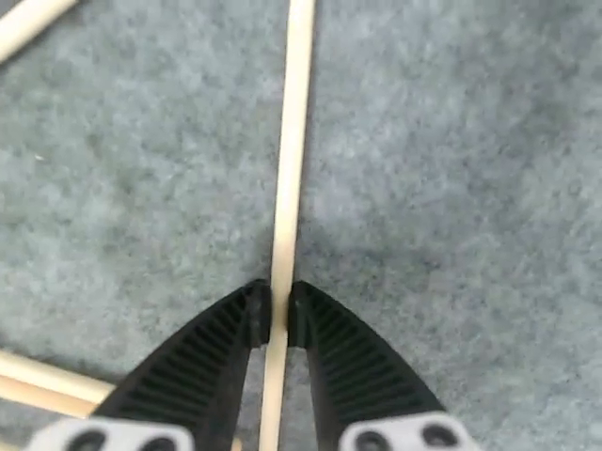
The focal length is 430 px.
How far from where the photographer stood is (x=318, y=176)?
0.12m

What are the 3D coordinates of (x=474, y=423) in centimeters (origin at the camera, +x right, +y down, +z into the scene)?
(6.2, 7.0, 15.0)

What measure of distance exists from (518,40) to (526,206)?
4.6 centimetres

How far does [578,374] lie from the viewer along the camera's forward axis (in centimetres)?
14.8

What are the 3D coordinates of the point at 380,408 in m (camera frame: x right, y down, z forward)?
(0.016, 0.037, 0.084)

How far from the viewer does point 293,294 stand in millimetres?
121

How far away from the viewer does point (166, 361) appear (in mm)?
95

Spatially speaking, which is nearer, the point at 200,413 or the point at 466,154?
the point at 200,413

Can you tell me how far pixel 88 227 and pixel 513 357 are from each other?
5.43 inches

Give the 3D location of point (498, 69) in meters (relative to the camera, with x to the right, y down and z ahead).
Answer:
(0.053, -0.040, 0.113)

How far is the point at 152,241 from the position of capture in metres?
0.12

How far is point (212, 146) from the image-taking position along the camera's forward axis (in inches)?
4.48

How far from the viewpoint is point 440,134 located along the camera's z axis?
0.12 m

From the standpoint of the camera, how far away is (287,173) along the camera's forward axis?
116mm

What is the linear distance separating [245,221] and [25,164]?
0.192ft

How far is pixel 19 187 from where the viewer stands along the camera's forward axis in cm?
11.3

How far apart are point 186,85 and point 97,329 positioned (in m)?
0.08

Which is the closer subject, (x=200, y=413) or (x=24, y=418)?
(x=200, y=413)

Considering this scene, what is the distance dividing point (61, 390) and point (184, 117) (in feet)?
0.30

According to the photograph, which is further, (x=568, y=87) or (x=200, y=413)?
(x=568, y=87)

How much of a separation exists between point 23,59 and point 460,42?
0.357 ft
